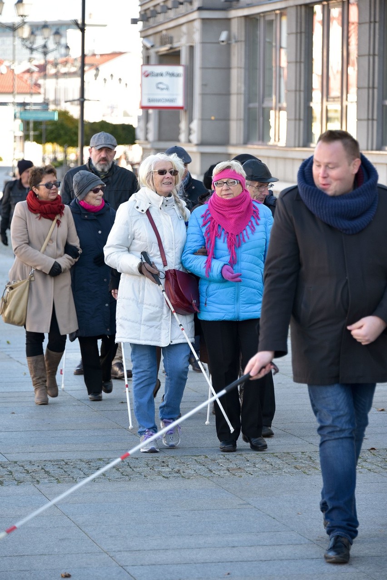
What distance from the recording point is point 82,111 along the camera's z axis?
3944cm

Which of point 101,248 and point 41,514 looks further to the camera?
point 101,248

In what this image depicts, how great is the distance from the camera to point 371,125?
31859mm

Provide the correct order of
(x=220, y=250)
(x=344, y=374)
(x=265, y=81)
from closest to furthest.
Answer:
(x=344, y=374) < (x=220, y=250) < (x=265, y=81)

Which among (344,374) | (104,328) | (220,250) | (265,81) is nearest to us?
(344,374)

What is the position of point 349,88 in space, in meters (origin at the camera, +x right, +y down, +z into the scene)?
(2.68, -3.45, 34.12)

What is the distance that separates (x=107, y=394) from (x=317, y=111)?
19833 millimetres

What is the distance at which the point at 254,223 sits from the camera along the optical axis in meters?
13.3

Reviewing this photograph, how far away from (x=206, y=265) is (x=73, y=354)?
8.54 m

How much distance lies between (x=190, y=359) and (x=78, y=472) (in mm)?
7487

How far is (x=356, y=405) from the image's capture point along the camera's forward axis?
9336 mm

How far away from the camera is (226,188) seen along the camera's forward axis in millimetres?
13070

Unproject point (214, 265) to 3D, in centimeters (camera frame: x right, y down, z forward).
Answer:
(13, -16, 1287)

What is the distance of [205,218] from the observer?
43.3 feet

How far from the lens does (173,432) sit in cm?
1335

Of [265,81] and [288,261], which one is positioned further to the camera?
[265,81]

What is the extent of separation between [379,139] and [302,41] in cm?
519

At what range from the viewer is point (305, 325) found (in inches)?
361

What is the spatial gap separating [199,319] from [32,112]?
41.1 metres

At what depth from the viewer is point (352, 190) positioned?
29.8 feet

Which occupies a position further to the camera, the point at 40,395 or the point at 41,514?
the point at 40,395

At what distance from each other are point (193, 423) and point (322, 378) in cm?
614

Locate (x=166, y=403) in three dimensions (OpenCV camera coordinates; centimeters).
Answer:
(-18, 78, 1358)
